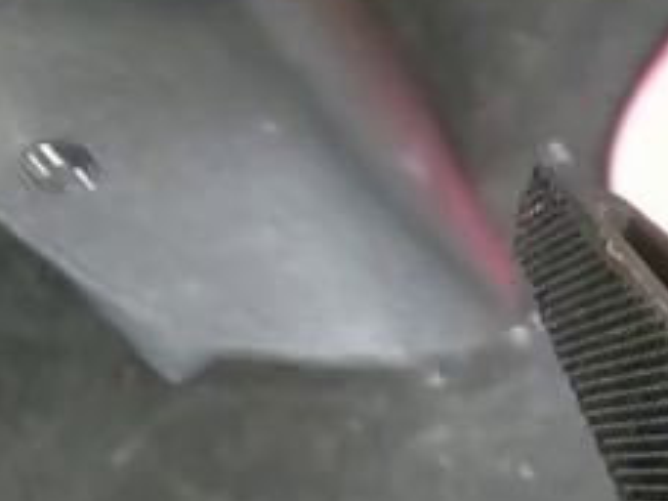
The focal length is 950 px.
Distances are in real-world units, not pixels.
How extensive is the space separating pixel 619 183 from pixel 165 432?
0.12m

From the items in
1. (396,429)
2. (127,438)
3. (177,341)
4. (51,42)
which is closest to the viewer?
(51,42)

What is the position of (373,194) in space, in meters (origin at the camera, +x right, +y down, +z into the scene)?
(0.005, -0.009, 0.153)

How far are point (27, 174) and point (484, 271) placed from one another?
0.279 ft

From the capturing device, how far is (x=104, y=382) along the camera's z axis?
8.07 inches

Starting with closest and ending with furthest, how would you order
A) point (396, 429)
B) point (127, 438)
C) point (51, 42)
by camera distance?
1. point (51, 42)
2. point (127, 438)
3. point (396, 429)

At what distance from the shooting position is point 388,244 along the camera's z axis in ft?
0.53

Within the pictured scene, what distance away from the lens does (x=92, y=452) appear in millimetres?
218

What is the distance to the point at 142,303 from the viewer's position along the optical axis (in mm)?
162

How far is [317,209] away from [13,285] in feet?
0.22

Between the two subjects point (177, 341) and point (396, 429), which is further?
point (396, 429)

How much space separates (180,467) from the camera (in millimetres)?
235

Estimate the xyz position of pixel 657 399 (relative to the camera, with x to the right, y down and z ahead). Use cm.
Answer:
(3.0, 1.4, 10.2)

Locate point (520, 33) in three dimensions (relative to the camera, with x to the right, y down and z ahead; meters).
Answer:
(0.034, -0.042, 0.197)

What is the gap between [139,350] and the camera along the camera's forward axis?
202 millimetres

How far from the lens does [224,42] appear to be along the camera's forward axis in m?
0.12

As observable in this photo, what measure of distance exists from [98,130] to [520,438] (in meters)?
0.20

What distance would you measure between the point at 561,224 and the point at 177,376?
4.54 inches

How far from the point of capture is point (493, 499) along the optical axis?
31.0 cm

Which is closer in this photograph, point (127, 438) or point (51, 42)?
point (51, 42)

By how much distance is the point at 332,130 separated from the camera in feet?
0.47

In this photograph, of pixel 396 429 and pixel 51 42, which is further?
pixel 396 429

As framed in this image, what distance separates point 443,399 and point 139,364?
92 millimetres
